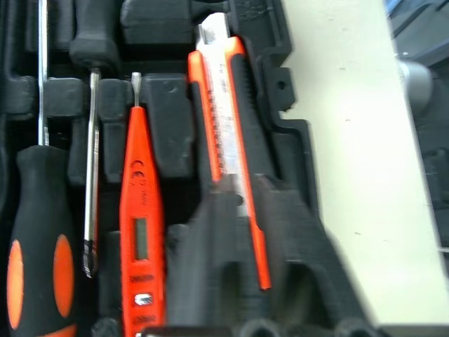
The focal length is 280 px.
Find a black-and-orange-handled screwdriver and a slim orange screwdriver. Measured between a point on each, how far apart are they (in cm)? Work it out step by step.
Black-and-orange-handled screwdriver: pixel (38, 246), depth ≈ 10.8 cm
Slim orange screwdriver: pixel (137, 210), depth ≈ 11.8 cm
Difference across the image ≈ 3.8 cm
Depth difference = 11.8 - 10.8 = 1.0 cm
Straight-line distance = sqrt(difference across the image^2 + depth difference^2) = sqrt(3.8^2 + 1.0^2) = 3.9 cm
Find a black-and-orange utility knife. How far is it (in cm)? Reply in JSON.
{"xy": [232, 133], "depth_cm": 12.8}
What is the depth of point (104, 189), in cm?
12.6
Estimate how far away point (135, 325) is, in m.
0.11
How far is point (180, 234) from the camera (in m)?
0.12
